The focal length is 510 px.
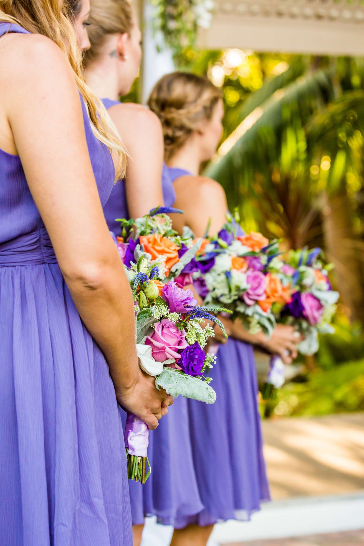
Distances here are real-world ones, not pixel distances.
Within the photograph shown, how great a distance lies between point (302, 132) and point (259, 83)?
543cm

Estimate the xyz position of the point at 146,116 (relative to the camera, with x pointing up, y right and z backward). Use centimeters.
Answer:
(53, -12, -173)

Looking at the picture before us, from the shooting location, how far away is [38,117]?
37.8 inches

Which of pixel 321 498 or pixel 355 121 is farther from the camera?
pixel 355 121

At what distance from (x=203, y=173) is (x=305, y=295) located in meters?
5.93

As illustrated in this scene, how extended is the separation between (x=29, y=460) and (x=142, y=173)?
1.01m

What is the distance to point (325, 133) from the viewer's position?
6.04 m

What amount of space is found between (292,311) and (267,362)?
5827mm

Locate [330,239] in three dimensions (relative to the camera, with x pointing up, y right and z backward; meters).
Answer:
(0.50, 2.21, -7.62)

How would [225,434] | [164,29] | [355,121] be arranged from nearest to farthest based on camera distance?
[225,434]
[164,29]
[355,121]

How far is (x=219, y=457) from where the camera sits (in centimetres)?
214

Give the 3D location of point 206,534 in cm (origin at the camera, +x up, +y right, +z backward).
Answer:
(-111, 10, -218)

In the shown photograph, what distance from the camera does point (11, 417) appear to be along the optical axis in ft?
3.43

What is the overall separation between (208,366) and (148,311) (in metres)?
0.22

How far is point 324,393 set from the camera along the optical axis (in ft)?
21.3

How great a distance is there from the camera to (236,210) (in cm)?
201

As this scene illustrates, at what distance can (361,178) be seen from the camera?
24.2 ft

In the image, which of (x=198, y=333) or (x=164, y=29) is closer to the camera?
(x=198, y=333)

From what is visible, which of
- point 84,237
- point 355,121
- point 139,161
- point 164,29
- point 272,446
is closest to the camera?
point 84,237

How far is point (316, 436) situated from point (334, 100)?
13.4 ft

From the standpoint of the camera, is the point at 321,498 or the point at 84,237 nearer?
the point at 84,237

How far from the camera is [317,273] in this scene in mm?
2377

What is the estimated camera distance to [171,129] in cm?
233
